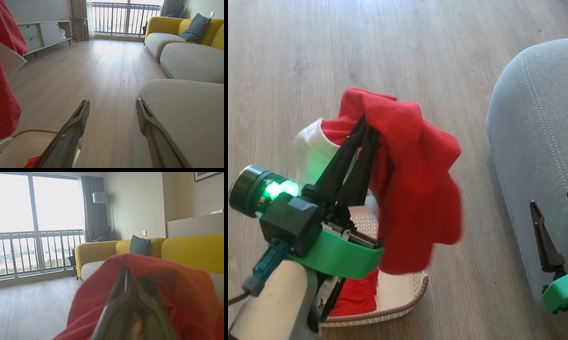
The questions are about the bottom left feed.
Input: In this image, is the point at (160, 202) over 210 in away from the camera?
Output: No.
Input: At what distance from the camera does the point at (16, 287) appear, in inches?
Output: 120.8 in.
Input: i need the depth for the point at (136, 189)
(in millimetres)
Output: 2770 mm.
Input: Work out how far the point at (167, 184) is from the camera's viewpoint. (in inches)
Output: 88.8 in.
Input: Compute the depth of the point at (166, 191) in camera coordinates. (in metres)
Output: 2.248 m.
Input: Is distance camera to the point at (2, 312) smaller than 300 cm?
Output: Yes.
